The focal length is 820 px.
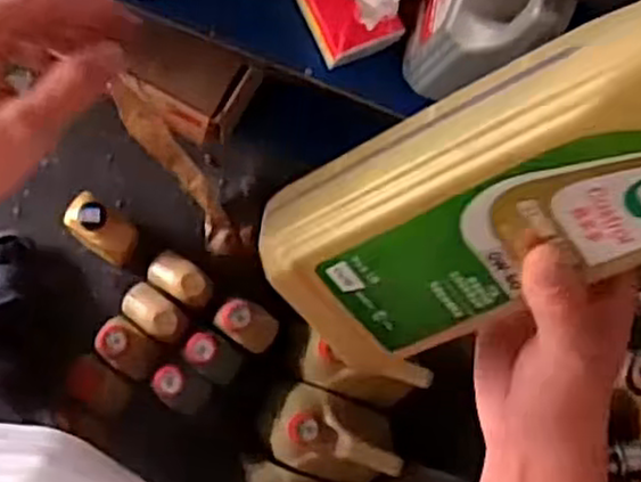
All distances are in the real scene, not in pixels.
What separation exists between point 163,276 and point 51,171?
0.324 meters

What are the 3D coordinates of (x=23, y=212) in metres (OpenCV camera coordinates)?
(-0.508, -0.049, 1.356)

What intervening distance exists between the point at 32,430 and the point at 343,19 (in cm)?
59.5

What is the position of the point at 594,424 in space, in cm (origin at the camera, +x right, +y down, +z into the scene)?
(12.7, 8.6, 39.5)

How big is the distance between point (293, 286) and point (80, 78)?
13.1 cm

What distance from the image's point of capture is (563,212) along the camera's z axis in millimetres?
338

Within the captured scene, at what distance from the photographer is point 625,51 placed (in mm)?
310

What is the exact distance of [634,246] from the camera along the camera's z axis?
1.131 ft

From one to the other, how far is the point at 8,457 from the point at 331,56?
24.47 inches

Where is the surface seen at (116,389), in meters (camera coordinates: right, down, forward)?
(-0.305, 0.220, 1.198)

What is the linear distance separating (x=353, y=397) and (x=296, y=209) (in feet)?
3.036

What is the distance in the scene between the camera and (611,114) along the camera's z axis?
1.018 feet

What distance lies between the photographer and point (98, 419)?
1167 millimetres

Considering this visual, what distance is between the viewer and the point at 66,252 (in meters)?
1.364

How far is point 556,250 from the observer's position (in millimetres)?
347

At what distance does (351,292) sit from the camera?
368 mm

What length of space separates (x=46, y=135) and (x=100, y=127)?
3.526 feet

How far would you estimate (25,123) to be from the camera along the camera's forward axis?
334 mm
